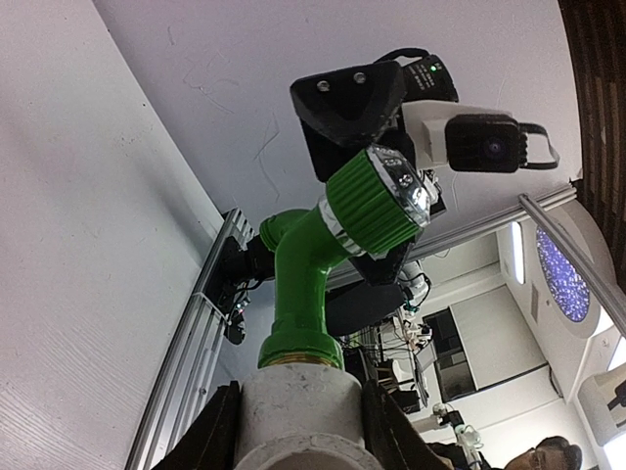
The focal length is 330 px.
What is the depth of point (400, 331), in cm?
277.1
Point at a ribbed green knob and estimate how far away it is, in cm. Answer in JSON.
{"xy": [366, 210], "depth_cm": 10.8}
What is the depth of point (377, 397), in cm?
8.2
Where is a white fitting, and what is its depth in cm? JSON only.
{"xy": [300, 400], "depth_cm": 7.4}
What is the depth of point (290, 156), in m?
0.753
